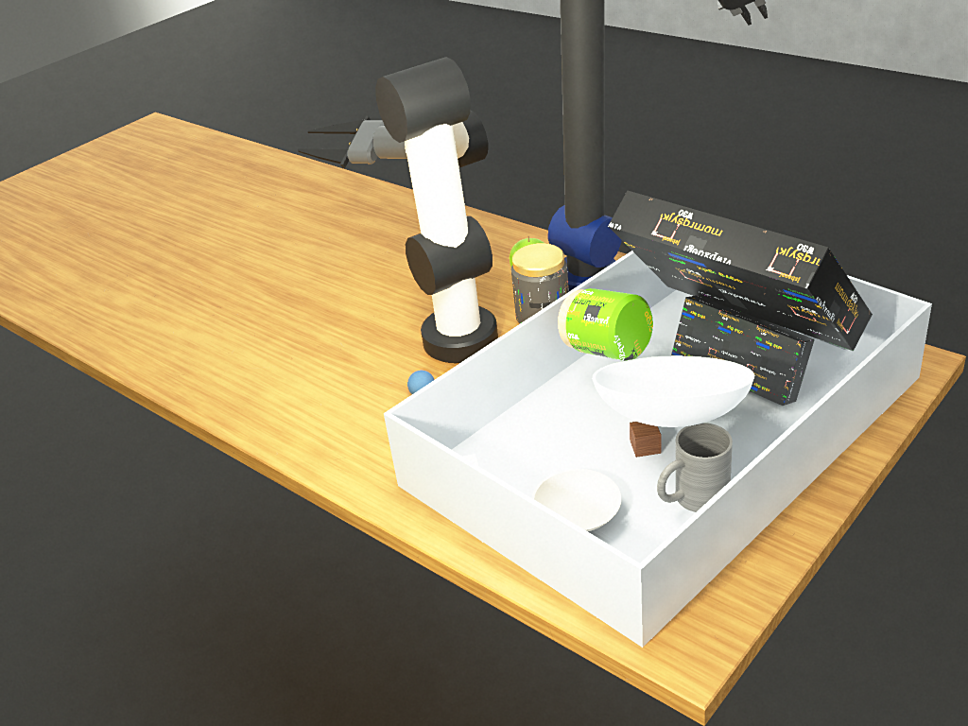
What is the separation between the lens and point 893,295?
1.41 metres

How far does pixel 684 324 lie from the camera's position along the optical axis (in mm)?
1493

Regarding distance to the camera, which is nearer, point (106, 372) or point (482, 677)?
point (106, 372)

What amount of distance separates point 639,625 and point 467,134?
0.91 meters

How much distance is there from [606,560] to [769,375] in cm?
44.3

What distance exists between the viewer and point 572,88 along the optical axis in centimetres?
151.2

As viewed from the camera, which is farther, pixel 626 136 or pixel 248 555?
pixel 626 136

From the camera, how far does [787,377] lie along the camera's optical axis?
1393 mm

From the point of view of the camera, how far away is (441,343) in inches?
61.82

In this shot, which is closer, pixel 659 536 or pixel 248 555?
pixel 659 536

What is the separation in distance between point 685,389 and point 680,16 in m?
3.67

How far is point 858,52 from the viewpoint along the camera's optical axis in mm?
4209

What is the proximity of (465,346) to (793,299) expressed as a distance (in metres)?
0.49

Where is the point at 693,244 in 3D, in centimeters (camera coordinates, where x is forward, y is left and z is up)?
(131.4, -25.9, 14.7)

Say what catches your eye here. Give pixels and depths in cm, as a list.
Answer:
- bowl (673, 384): 137.8 cm
- ball (419, 381): 149.9 cm

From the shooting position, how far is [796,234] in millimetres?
3230

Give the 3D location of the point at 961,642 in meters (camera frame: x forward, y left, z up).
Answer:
(1.984, -0.891, -0.521)

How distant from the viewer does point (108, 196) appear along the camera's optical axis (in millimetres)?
2187
